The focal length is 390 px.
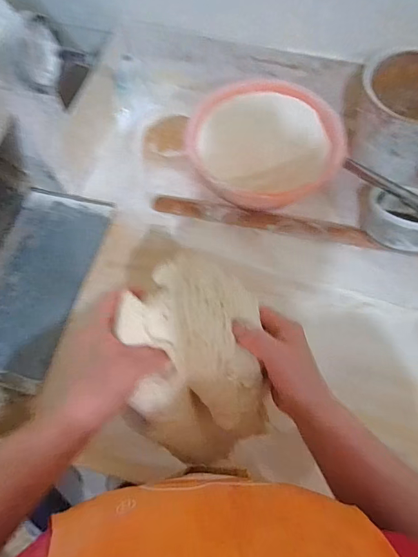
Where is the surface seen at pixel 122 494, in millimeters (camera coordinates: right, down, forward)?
(-71, 177, 318)

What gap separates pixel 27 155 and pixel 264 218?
1.377 feet

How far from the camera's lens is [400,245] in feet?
2.021

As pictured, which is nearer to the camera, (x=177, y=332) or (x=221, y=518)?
(x=221, y=518)

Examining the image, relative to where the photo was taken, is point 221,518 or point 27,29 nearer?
point 221,518

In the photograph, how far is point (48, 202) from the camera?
2.447 ft

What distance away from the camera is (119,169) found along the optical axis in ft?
2.559

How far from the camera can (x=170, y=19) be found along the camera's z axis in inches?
29.92

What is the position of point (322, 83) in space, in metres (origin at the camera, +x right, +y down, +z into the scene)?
(0.214, -0.369, 0.734)

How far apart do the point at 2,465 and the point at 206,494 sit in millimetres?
163

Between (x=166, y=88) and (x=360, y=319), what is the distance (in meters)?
0.610

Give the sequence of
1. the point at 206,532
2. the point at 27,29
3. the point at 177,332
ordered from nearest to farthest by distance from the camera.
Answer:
the point at 206,532
the point at 177,332
the point at 27,29

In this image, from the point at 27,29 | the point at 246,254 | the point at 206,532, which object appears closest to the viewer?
the point at 206,532

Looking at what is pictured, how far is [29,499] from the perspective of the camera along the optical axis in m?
0.319

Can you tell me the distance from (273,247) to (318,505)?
451 millimetres

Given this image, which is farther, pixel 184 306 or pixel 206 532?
pixel 184 306

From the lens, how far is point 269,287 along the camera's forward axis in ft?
2.250

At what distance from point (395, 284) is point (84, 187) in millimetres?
600

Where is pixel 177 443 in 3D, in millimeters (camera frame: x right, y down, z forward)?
(-33, 168, 396)

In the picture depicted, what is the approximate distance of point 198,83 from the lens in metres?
0.814

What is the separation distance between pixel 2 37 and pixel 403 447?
0.784 meters

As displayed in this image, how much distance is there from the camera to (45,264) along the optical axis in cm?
70.8

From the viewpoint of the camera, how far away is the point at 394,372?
613 mm
